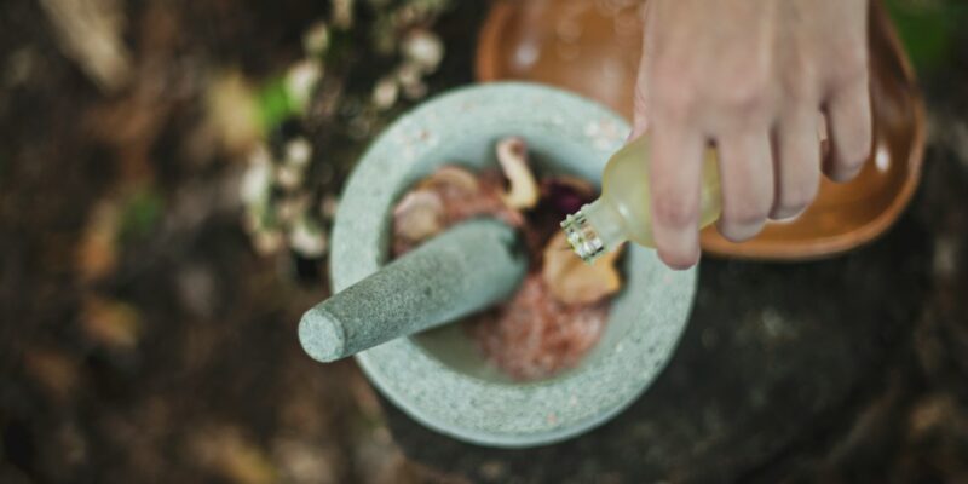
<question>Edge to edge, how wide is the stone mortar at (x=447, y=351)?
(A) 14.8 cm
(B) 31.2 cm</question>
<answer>(A)</answer>
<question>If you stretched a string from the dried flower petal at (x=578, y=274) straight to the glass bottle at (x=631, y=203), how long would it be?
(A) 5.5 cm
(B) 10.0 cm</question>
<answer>(B)</answer>
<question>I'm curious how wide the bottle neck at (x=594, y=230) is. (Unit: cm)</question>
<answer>1.8 cm.</answer>
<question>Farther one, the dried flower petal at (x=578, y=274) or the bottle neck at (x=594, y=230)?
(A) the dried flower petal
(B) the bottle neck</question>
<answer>(A)</answer>
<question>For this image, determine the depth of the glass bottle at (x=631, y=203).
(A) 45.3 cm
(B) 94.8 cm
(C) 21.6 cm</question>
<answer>(A)</answer>
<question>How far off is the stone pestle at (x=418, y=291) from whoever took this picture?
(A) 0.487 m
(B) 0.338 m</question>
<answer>(A)</answer>
